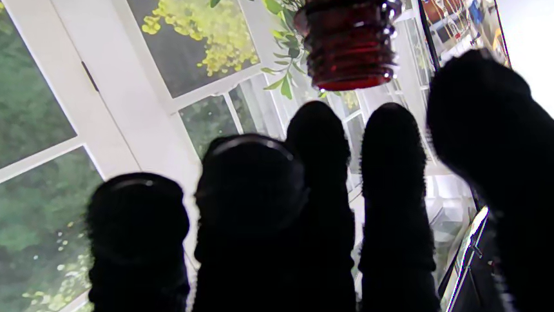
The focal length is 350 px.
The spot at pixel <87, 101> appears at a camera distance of 435 millimetres.
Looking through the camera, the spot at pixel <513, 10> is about 3326 millimetres away.
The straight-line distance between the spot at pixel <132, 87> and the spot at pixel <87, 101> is 62 millimetres.
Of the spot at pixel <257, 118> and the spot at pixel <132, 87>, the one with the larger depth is the spot at pixel <257, 118>.
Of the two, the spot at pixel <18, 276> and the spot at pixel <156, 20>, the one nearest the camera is the spot at pixel <18, 276>.
